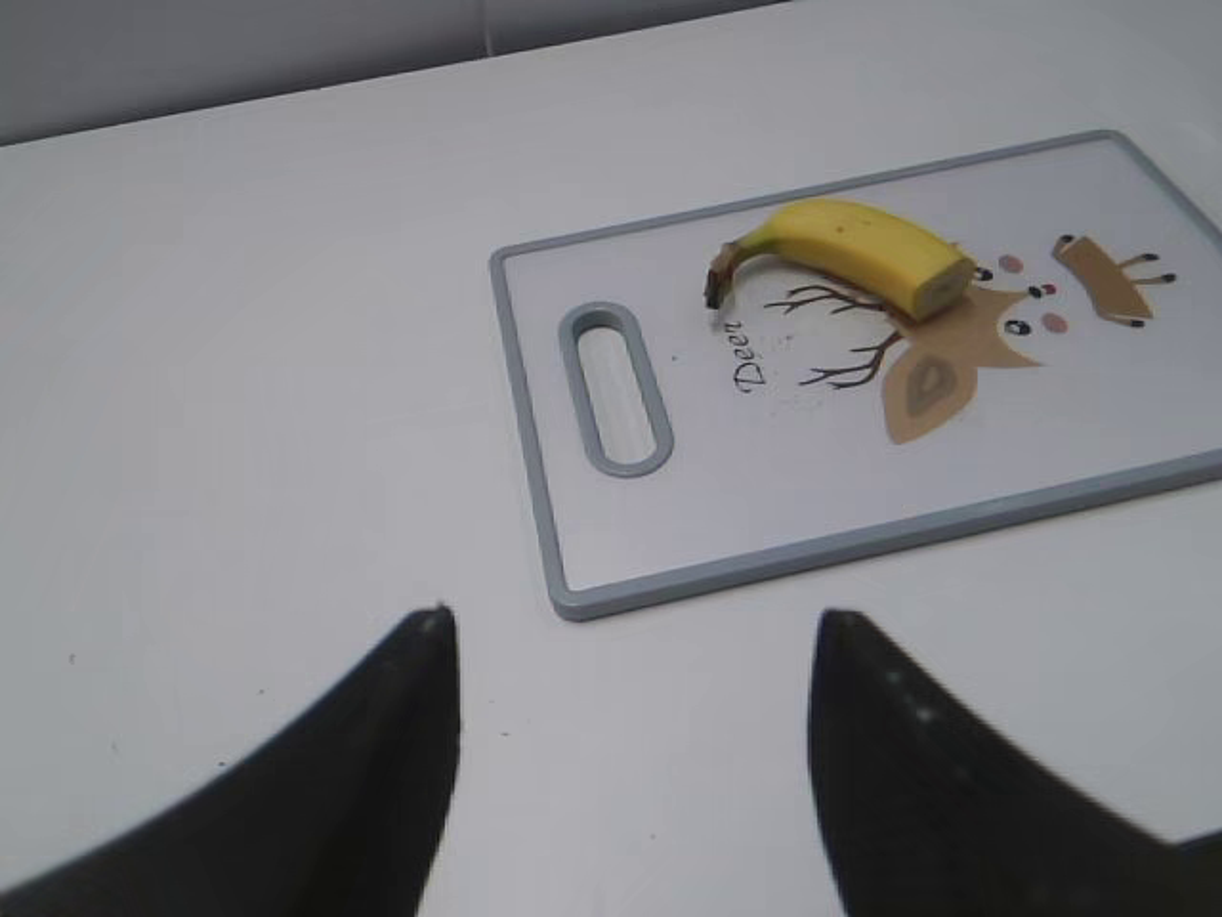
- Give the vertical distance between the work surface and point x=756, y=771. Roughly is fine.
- 0 cm
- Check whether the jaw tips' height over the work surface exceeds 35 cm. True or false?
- False
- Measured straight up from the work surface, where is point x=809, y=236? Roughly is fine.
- 3 cm
